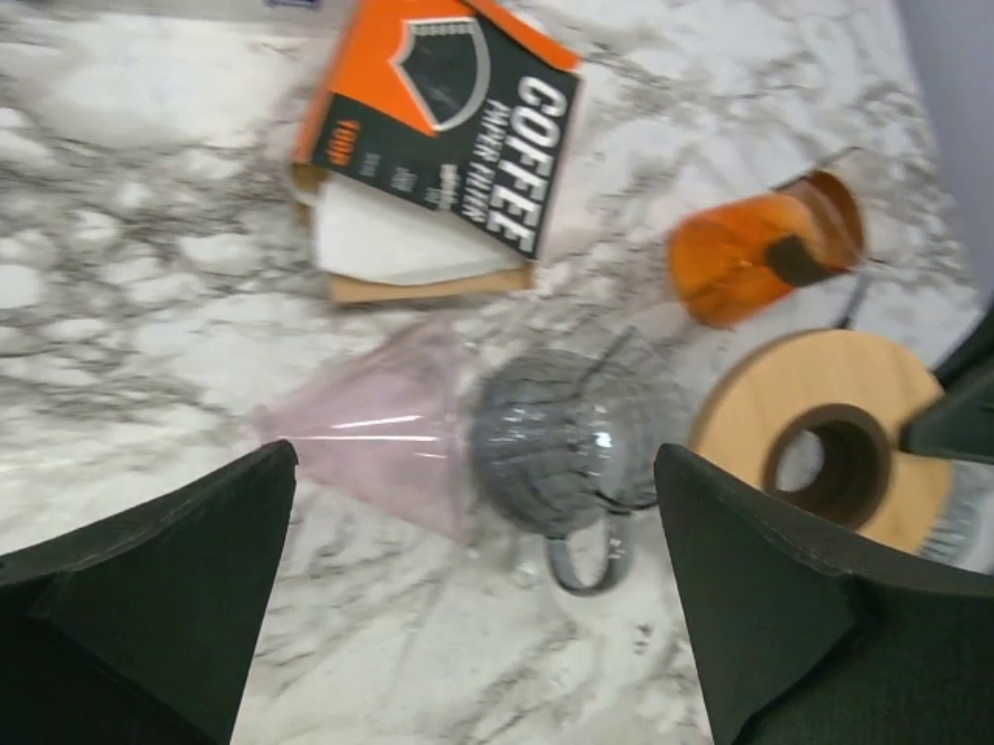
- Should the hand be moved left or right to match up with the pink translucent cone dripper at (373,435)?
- left
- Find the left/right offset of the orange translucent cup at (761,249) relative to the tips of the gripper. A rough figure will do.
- 0.18 meters right
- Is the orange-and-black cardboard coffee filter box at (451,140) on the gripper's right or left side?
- left
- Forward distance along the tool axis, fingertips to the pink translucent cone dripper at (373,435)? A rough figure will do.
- 0.11 meters
